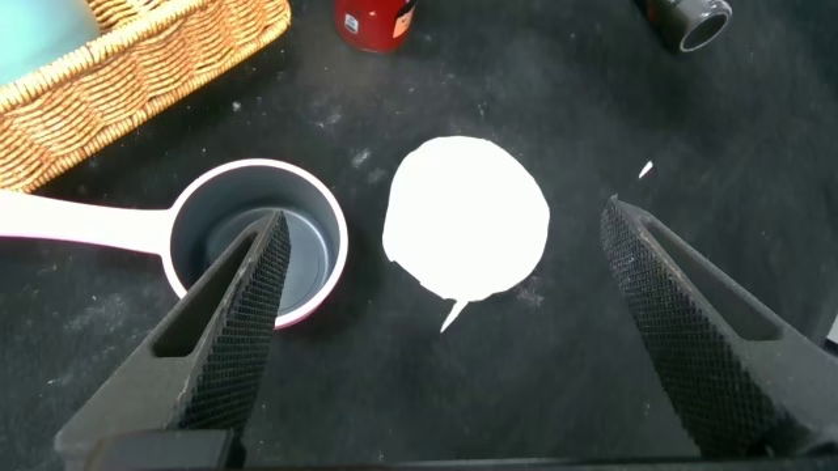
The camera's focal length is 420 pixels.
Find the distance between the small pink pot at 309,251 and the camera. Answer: ~26.4 cm
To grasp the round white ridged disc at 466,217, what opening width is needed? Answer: ~10.3 cm
